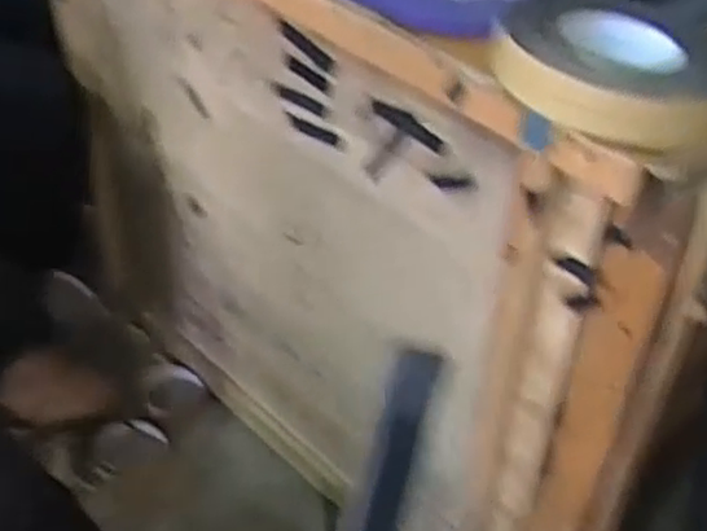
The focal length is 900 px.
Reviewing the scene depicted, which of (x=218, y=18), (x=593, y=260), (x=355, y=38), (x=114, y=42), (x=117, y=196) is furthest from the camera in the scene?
(x=117, y=196)

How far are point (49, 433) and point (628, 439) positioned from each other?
2.367 ft

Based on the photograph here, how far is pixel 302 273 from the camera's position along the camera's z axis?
0.960 metres

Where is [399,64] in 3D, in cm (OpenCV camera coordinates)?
(3.5, -15.4, 69.7)

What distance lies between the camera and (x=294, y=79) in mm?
817

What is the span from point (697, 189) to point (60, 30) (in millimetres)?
836

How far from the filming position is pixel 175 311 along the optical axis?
123.2 centimetres

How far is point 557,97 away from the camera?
570 millimetres

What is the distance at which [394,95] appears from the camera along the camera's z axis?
2.388ft

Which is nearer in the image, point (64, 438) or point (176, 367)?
point (64, 438)

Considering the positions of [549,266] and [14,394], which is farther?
[14,394]

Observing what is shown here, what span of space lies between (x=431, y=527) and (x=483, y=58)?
0.535 metres

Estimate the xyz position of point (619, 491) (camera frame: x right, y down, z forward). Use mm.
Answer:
(233, 198, 769)

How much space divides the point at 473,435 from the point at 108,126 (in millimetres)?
637

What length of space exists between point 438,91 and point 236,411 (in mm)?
671

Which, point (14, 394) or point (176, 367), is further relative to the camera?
point (176, 367)

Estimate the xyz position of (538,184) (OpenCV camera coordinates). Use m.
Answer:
(0.129, -0.057, 0.626)

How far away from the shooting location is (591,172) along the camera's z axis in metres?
0.589

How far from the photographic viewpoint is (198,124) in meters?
1.015

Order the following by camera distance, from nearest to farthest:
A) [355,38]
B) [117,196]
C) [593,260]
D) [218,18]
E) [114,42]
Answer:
[593,260], [355,38], [218,18], [114,42], [117,196]

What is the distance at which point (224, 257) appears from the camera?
3.549 feet

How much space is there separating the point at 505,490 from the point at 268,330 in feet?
1.180

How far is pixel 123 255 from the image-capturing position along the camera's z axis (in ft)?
4.155
